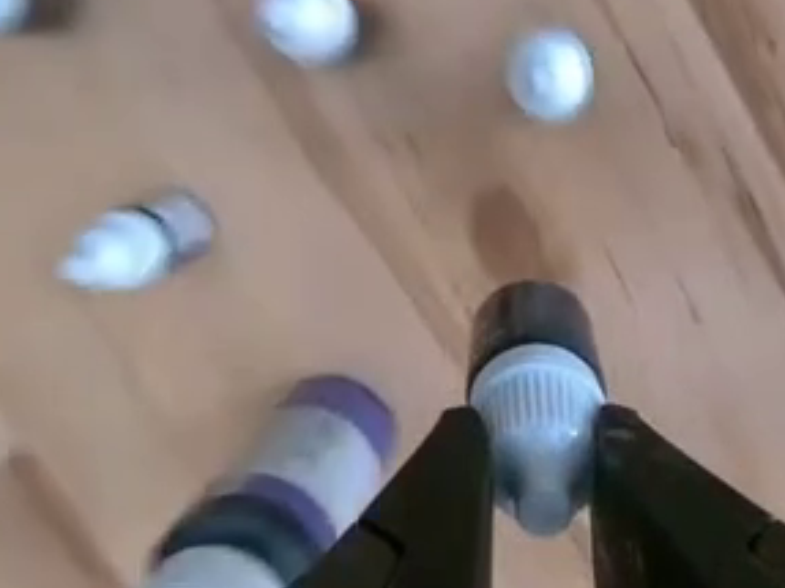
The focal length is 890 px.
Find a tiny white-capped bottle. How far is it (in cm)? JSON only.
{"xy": [146, 236], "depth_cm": 20.3}
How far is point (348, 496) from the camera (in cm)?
19.9
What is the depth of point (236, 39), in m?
0.219
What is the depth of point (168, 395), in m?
0.247
